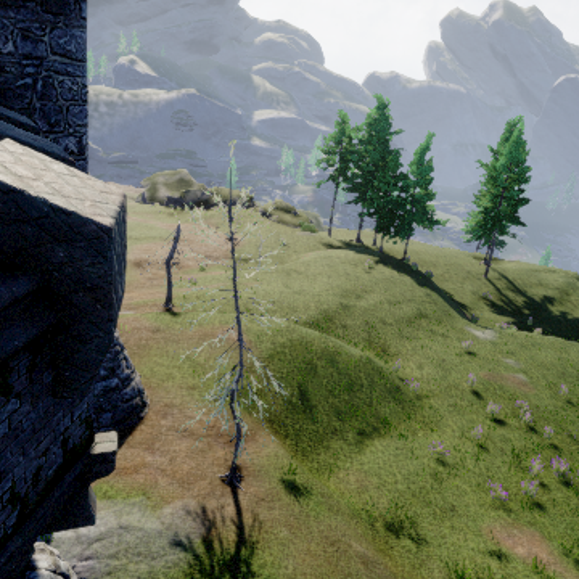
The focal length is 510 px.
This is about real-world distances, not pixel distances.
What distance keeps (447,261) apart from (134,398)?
37245 mm

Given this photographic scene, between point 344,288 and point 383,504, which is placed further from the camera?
point 344,288

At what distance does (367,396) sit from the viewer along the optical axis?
71.3 feet

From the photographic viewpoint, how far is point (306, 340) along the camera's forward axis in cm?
2297

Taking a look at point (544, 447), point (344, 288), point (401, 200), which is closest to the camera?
point (544, 447)

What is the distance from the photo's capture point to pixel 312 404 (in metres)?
20.3

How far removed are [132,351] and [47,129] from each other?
10.0m

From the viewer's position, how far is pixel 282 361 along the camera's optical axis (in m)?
21.3

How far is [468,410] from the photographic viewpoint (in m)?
22.9

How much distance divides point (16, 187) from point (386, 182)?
40071 mm

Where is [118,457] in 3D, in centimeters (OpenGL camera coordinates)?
(-479, -465, -1531)

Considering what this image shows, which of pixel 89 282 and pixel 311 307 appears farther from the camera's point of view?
pixel 311 307

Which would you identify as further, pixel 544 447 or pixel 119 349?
pixel 544 447

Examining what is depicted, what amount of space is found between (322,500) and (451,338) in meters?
16.6

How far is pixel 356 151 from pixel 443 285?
14301mm

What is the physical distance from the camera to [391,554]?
1505 cm

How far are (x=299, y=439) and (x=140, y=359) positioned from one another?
6805 millimetres

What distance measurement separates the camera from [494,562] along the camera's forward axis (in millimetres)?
14976

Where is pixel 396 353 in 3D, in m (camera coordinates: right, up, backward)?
(5.72, -3.23, -27.43)

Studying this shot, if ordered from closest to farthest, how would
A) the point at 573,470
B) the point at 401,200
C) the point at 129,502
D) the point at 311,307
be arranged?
the point at 129,502
the point at 573,470
the point at 311,307
the point at 401,200

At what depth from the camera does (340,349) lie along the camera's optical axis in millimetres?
23380

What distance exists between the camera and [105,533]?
1291 cm

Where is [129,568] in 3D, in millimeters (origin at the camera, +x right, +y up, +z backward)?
(-3481, -6058, -12168)
